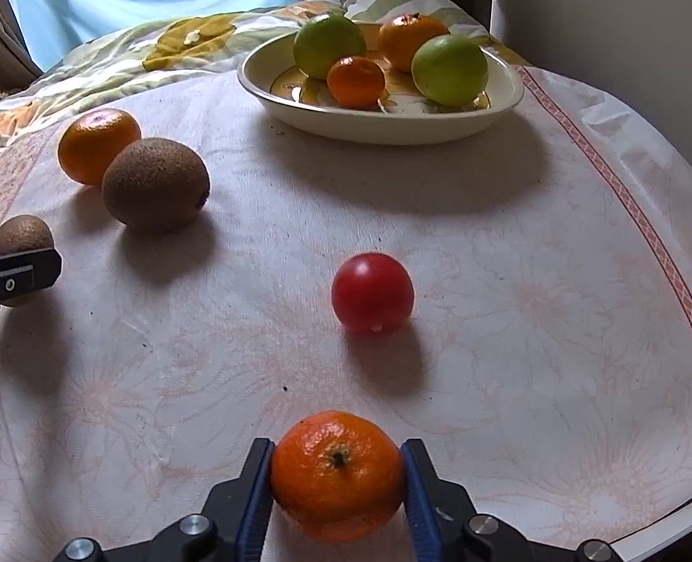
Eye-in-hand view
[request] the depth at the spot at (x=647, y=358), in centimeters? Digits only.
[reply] 14.5
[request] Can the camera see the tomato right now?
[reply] Yes
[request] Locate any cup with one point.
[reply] Not in the image
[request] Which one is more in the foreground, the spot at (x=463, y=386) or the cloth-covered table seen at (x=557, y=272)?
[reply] spot at (x=463, y=386)
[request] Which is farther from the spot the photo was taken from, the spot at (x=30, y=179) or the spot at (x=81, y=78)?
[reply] spot at (x=81, y=78)
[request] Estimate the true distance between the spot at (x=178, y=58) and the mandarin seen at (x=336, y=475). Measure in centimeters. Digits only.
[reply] 95.8
